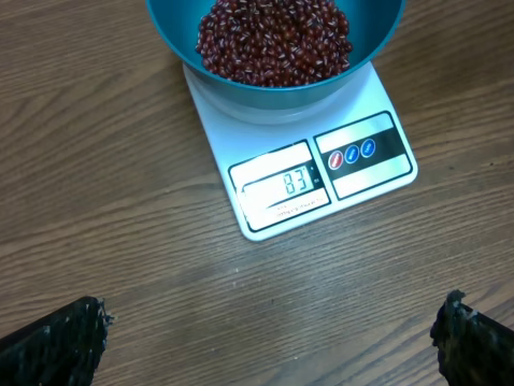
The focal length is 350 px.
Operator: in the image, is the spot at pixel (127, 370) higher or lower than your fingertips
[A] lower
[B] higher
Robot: A
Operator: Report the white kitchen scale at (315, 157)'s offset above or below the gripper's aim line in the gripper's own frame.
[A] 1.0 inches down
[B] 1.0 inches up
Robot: A
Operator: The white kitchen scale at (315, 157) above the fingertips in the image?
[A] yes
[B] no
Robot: A
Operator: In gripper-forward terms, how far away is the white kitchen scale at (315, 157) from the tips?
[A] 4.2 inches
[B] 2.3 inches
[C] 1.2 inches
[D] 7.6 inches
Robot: D
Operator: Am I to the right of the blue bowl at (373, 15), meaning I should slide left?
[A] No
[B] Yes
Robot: A
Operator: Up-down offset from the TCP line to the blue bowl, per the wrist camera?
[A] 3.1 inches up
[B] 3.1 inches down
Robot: A
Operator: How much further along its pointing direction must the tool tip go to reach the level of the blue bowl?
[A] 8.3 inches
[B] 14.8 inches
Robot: A
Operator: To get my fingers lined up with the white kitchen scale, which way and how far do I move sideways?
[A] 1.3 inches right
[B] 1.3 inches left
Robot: A
